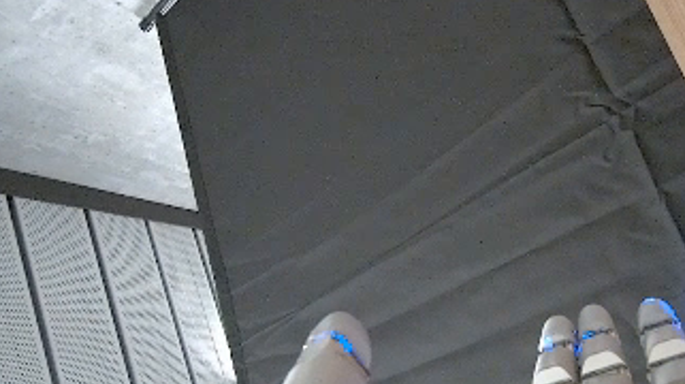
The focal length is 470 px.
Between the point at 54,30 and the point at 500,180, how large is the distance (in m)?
1.109

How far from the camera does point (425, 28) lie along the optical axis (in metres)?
0.816

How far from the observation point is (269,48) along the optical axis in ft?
3.449

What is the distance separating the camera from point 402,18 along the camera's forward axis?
85.0cm

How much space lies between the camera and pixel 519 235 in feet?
2.110

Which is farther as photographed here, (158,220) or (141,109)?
(158,220)

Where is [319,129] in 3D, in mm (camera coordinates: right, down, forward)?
(-32, -98, 926)

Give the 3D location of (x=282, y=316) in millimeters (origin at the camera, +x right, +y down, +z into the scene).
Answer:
(-102, 207, 882)

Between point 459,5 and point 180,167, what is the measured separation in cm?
134.2

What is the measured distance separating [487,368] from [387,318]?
0.610ft

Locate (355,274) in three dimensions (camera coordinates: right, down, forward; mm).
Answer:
(23, 127, 809)

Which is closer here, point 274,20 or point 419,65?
point 419,65

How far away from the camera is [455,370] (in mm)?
662

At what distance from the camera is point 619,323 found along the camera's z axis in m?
0.529

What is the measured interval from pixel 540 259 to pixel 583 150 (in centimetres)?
14.9

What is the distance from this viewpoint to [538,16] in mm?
684

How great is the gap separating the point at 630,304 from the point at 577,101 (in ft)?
0.876

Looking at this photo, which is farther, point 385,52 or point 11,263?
point 11,263

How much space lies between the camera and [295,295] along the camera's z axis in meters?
0.875

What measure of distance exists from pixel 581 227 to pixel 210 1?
3.055ft

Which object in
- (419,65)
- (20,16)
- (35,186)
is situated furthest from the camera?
(35,186)

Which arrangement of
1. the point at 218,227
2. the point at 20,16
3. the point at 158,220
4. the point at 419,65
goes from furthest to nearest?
the point at 158,220, the point at 20,16, the point at 218,227, the point at 419,65

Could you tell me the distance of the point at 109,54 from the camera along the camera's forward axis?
144.4 centimetres
